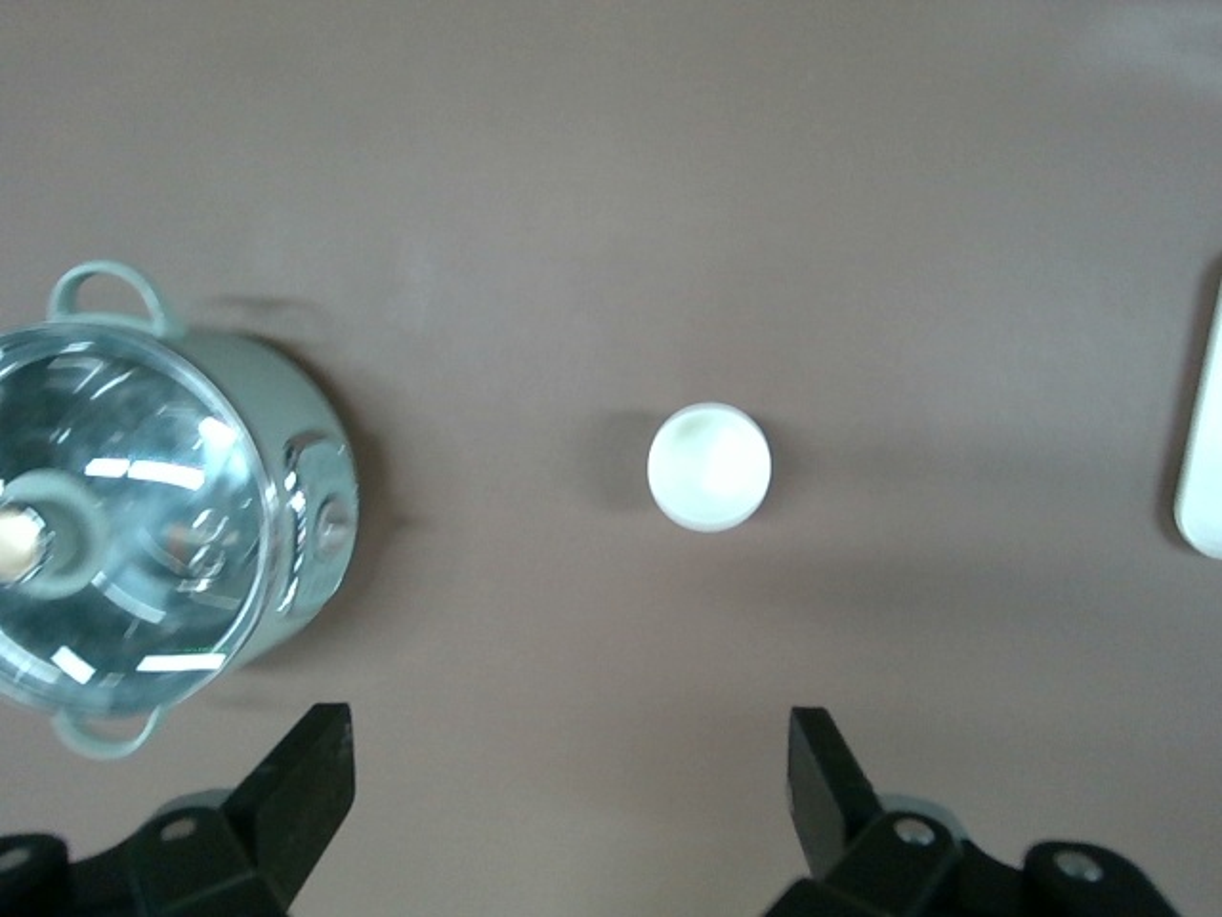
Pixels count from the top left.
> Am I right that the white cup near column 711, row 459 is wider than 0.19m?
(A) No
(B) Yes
A
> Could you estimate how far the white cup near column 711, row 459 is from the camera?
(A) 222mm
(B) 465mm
B
